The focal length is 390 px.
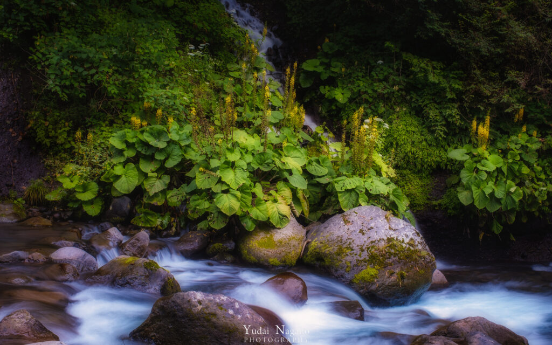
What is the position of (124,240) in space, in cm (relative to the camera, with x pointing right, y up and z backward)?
(-230, -102, -591)

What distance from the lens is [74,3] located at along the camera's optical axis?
734 centimetres

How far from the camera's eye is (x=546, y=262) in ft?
22.8

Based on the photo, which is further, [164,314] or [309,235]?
[309,235]

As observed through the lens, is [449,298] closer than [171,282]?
No

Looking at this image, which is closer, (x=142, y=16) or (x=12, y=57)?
(x=12, y=57)

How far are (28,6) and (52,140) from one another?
236 centimetres

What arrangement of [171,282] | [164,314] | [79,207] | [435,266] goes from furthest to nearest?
[79,207]
[435,266]
[171,282]
[164,314]

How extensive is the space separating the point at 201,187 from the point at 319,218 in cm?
212

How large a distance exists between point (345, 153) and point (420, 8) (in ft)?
11.6

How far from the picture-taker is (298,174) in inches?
234

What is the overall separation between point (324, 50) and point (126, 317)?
7.40 metres

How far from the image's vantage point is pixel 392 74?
8547mm

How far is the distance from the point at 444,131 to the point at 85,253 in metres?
6.73

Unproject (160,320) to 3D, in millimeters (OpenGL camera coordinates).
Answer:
(-1028, -1322, -3490)

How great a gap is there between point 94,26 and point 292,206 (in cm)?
534

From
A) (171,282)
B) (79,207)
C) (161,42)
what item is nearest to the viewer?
(171,282)

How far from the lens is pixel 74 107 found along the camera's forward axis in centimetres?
718

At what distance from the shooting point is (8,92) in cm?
702

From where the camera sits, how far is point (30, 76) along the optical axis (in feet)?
23.9

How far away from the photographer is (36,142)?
7039mm

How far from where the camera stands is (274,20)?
446 inches

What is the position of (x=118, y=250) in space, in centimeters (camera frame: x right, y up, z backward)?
(-223, -111, -555)
